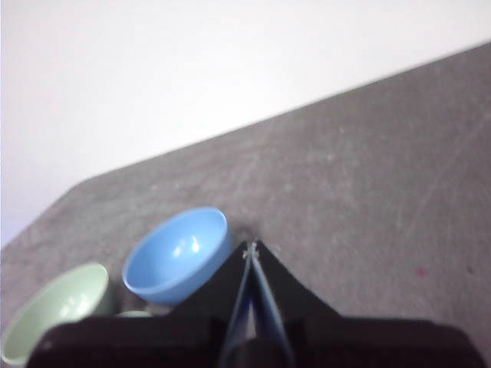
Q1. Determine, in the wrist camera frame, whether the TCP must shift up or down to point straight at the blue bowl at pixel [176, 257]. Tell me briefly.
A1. Down.

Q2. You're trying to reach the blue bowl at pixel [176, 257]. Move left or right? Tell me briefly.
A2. The blue bowl at pixel [176, 257]? left.

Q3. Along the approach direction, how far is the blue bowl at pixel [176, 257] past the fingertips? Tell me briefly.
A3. About 281 millimetres, forward only.

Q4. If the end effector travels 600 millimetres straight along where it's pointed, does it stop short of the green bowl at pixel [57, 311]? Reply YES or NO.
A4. NO

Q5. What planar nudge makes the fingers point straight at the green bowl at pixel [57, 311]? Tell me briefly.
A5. Jog 257 millimetres to the left and 255 millimetres down.

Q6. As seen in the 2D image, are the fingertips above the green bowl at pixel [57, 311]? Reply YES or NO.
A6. YES.

